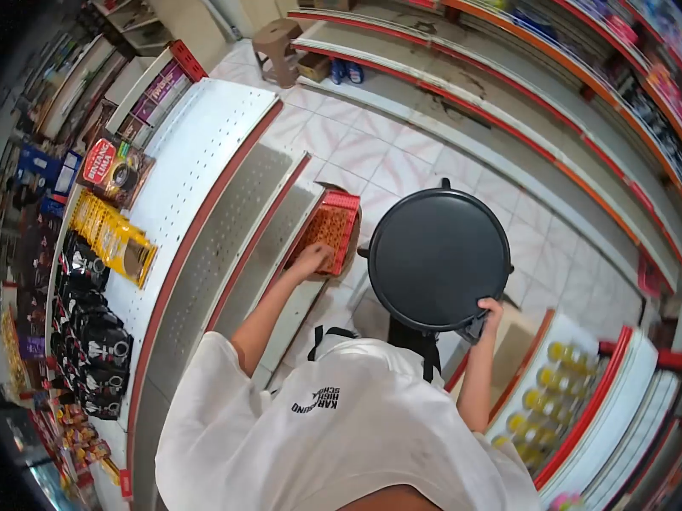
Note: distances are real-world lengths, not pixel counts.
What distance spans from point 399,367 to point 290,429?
1.115ft

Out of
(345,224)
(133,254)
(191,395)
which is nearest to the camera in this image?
(191,395)

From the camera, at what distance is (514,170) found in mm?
1369

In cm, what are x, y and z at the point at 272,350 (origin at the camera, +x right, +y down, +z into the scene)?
(-33.6, 45.3, 117.1)

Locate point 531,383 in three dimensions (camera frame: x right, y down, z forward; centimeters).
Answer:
(56.8, 39.4, 56.7)

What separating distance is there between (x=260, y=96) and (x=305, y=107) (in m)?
1.328

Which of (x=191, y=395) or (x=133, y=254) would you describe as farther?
(x=133, y=254)

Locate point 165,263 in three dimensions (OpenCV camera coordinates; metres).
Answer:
(-0.331, 0.014, 0.411)

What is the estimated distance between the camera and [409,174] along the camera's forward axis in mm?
1457

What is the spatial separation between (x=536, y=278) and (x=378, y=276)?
142.7 cm

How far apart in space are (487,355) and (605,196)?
1.366m

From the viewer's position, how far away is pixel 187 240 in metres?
0.421

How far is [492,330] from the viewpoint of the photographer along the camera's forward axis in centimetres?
45.9

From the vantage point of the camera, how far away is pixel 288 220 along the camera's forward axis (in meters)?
0.925

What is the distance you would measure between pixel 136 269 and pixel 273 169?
0.431m

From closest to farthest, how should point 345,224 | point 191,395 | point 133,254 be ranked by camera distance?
1. point 191,395
2. point 133,254
3. point 345,224

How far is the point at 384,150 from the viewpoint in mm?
1500

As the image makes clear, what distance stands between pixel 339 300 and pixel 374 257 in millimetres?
904

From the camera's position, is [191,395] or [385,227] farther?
[385,227]

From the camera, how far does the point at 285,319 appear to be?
1188 mm

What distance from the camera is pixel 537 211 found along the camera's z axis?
1.336 m

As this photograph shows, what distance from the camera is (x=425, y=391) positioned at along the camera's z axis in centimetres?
35.7
